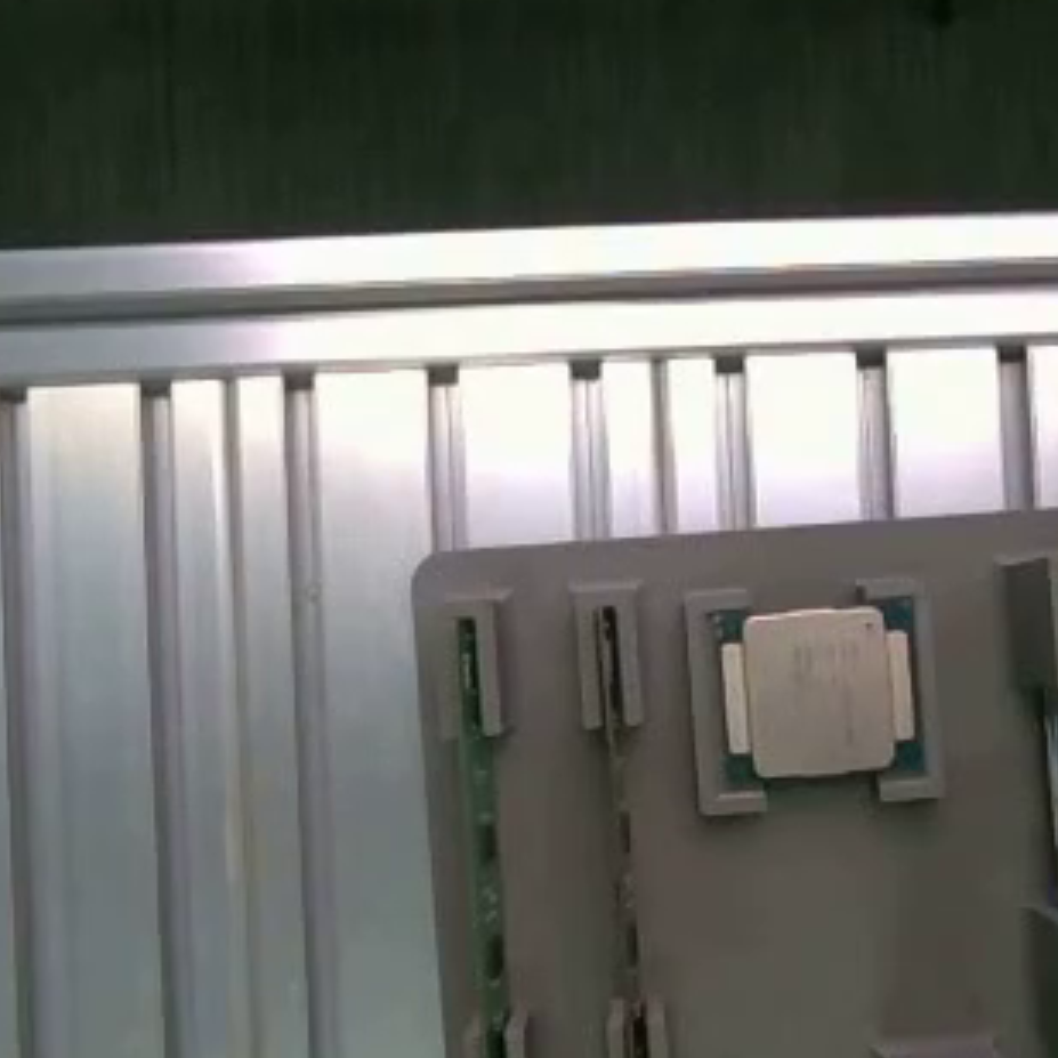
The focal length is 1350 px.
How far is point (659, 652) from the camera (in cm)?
36.4
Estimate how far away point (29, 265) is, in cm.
37.0
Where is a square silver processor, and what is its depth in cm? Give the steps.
Position in the image: (813, 665)
Edge pixels: (814, 610), (824, 774)
Apparent size = √((824 - 814)² + (774 - 610)²) = 164 px
Physical size ≈ 4.3 cm
Depth = focal length · physical size / apparent size = 1350 · 4.3 / 164 = 35.4 cm
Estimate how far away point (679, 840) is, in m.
0.363
